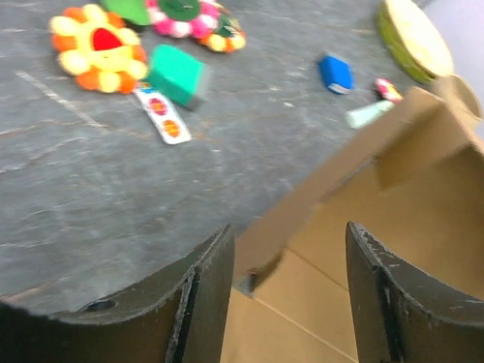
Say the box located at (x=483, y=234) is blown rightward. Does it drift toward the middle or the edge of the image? The edge.
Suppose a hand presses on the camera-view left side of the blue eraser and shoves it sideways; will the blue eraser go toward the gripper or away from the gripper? Away from the gripper.
